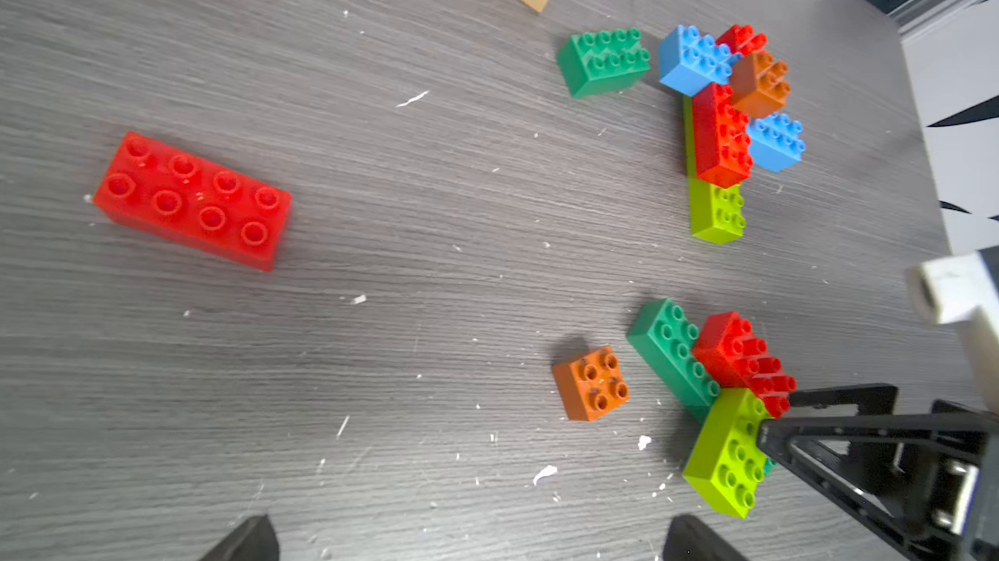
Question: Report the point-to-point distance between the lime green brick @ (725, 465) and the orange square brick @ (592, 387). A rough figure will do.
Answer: My estimate is 9cm.

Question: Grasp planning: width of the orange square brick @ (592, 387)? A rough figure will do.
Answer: Approximately 4cm.

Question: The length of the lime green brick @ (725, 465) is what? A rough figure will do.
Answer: Roughly 7cm at its longest.

